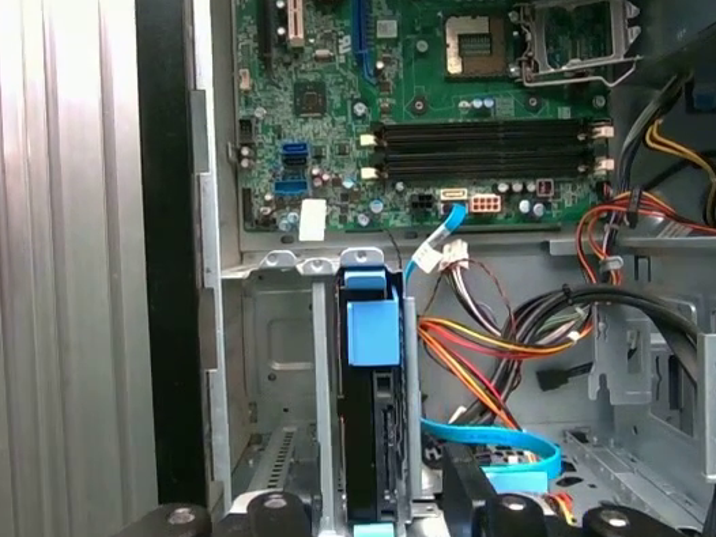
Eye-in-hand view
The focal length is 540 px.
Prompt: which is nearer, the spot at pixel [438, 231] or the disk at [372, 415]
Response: The disk at [372, 415].

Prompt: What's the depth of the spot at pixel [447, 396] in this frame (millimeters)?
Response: 379 millimeters.

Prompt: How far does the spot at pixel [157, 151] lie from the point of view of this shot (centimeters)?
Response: 19.7 centimeters.

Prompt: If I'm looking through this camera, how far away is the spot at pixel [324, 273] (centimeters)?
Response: 21.6 centimeters.

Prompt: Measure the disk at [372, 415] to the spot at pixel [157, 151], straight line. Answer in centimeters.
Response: 13.5 centimeters.

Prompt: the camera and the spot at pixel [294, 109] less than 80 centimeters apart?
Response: Yes.

